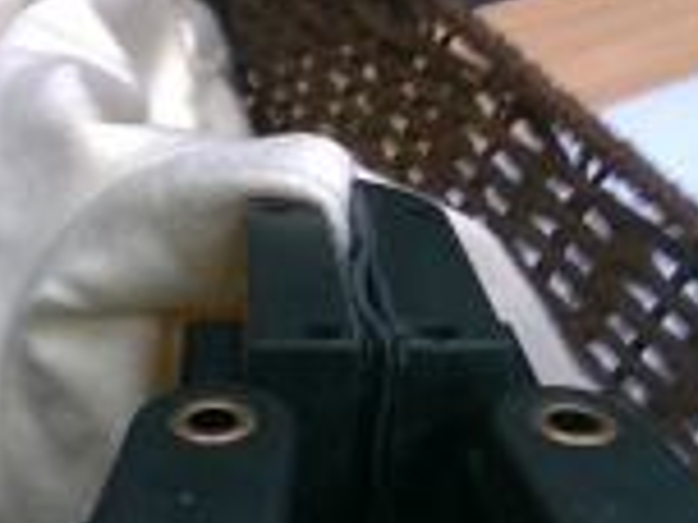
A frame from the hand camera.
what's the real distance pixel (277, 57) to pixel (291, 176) 0.190 meters
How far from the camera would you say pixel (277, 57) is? 0.298 meters
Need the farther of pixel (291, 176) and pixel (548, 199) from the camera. pixel (548, 199)
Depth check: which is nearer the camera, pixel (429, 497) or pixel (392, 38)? pixel (429, 497)
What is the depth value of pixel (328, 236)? 0.105 meters
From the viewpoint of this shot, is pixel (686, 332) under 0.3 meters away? yes
